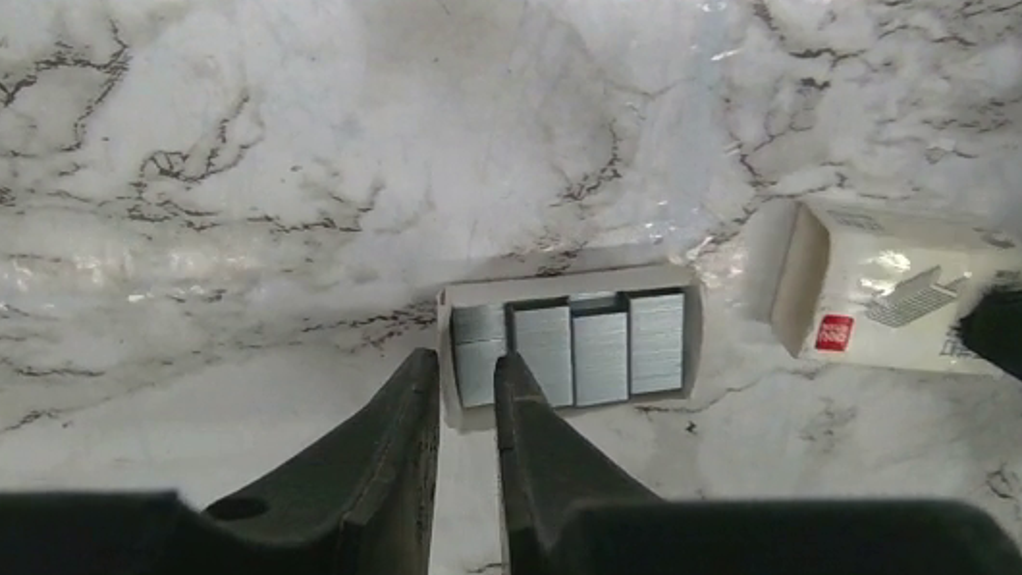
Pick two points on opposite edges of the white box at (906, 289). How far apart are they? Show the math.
Real size ≈ 3.7 cm
Edge pixels: (897, 367), (916, 212)
Size in pixels = √((916 - 897)² + (367 - 212)²) = 156 px
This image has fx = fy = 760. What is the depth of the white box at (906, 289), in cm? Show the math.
Distance = focal length · real size / size in pixels = 760 · 3.7 / 156 = 18.0 cm
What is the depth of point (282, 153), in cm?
15.6
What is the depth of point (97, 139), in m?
0.15
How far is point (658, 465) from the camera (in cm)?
19.3
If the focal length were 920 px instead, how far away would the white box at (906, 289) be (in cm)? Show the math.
Distance = focal length · real size / size in pixels = 920 · 3.7 / 156 = 21.8 cm
